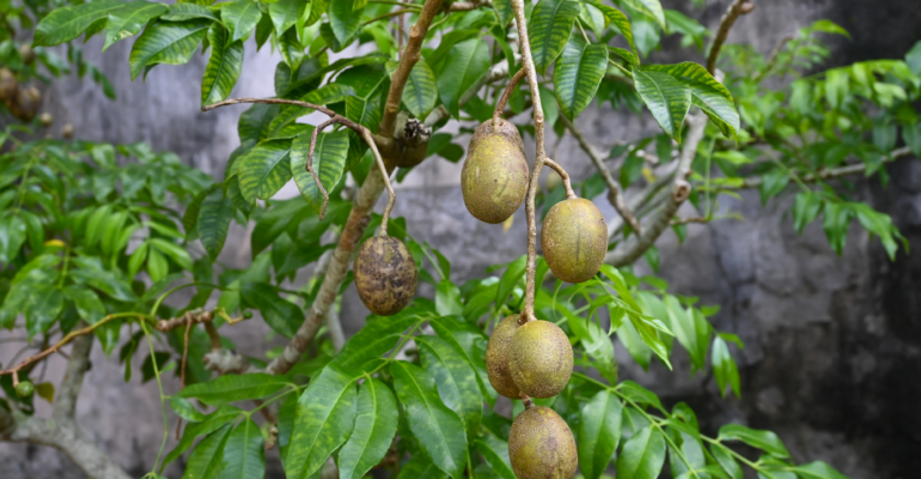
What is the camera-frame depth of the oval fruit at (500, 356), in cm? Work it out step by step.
Edge pixels: (508, 315), (510, 398)
Real span across the view: about 6.3 cm
Span in pixels = sqrt((510 - 508)^2 + (398 - 315)^2) = 83 px
Focal length: about 560 px
Depth = focal length * real span / span in pixels = 560 * 6.3 / 83 = 42.5 cm
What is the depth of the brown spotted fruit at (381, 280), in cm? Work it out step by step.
Edge pixels: (385, 235), (385, 316)
Real span across the view: about 7.1 cm
Span in pixels = 316 - 235 = 81 px
Depth = focal length * real span / span in pixels = 560 * 7.1 / 81 = 49.1 cm
